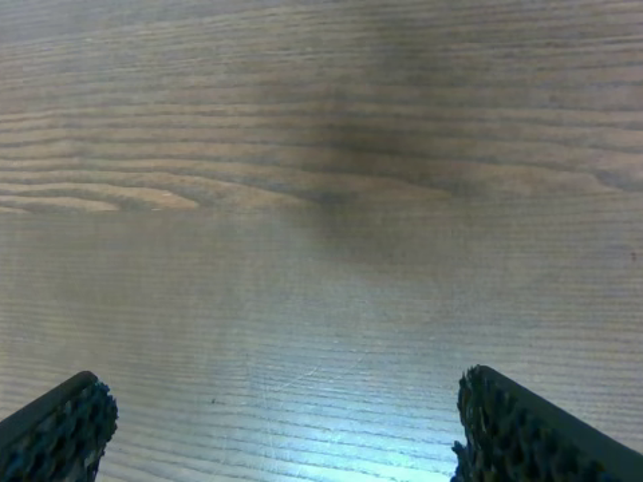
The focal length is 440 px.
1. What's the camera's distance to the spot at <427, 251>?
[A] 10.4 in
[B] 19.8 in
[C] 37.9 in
A
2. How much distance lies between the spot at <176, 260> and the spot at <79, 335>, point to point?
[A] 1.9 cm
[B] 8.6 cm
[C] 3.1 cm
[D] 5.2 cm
B
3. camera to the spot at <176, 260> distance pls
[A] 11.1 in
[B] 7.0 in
A
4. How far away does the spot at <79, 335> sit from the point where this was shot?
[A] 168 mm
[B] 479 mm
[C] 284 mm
C
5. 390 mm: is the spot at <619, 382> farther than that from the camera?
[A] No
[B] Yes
A
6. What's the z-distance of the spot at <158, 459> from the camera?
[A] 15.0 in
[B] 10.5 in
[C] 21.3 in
B
